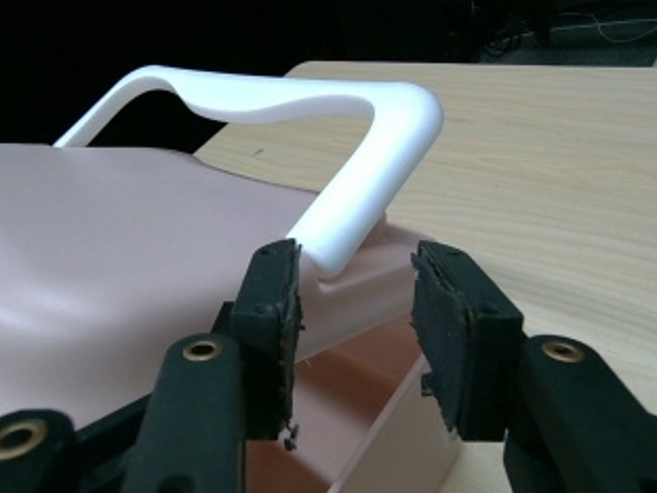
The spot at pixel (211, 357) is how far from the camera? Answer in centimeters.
6.7
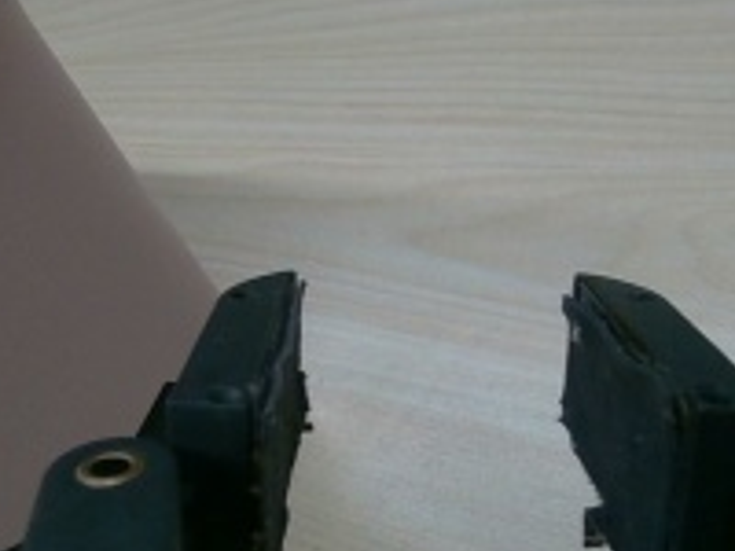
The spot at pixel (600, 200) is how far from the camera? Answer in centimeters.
22.5
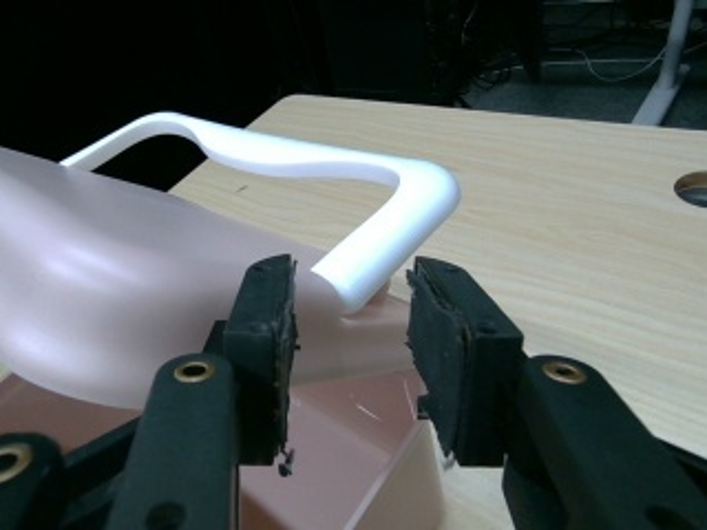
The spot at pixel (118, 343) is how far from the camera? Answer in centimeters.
8.8
